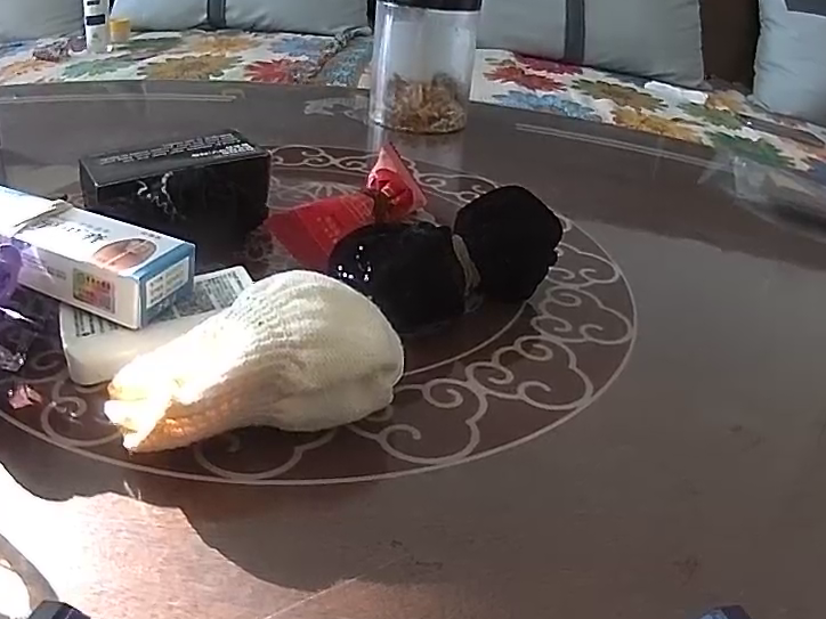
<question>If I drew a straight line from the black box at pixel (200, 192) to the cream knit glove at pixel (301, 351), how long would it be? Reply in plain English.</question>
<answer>The Euclidean distance from the black box at pixel (200, 192) to the cream knit glove at pixel (301, 351) measures 0.152 m.</answer>
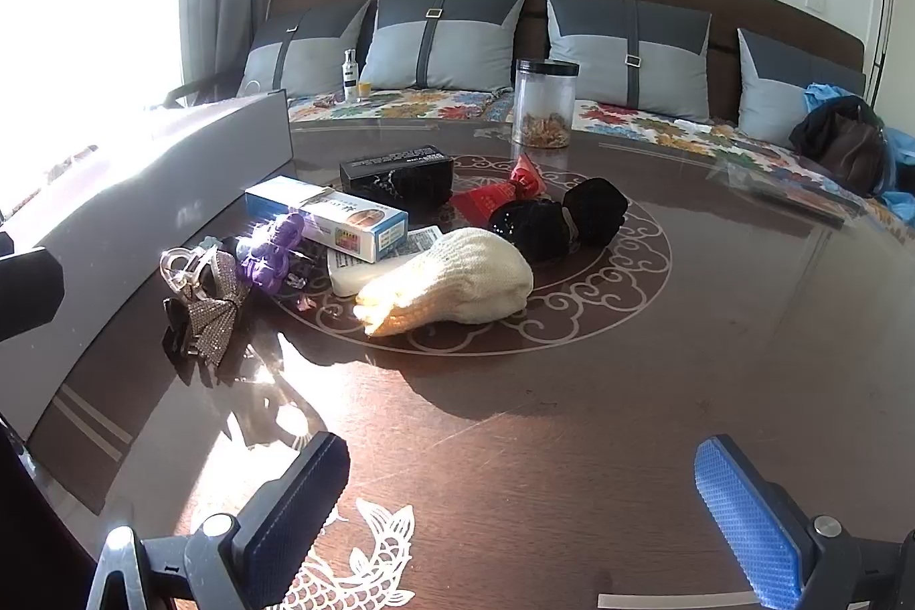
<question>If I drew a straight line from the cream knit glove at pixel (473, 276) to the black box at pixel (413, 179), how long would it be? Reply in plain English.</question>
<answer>The Euclidean distance from the cream knit glove at pixel (473, 276) to the black box at pixel (413, 179) measures 0.153 m.</answer>
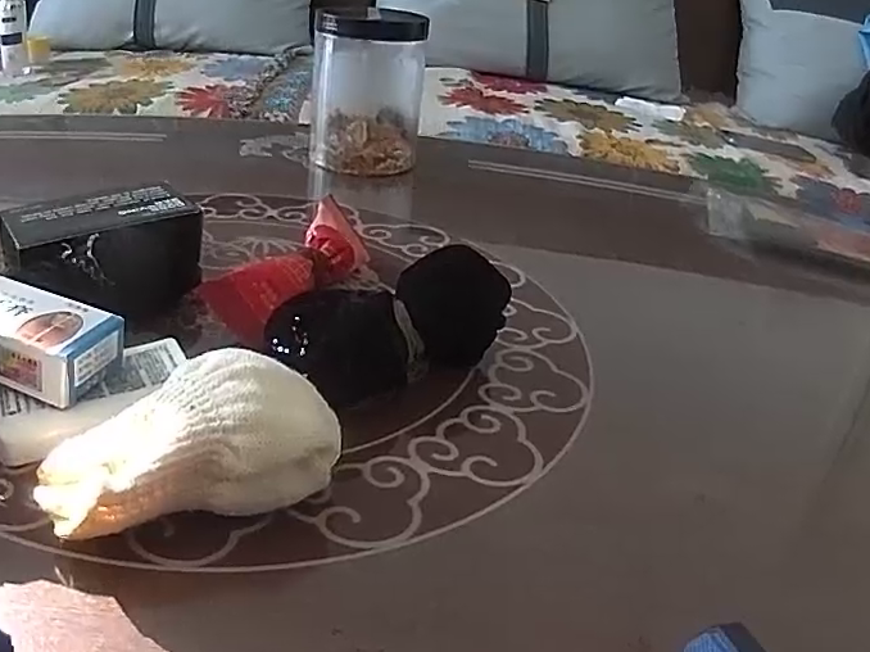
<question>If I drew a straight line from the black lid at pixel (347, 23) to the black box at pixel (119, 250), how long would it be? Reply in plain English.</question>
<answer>The Euclidean distance from the black lid at pixel (347, 23) to the black box at pixel (119, 250) measures 0.275 m.</answer>
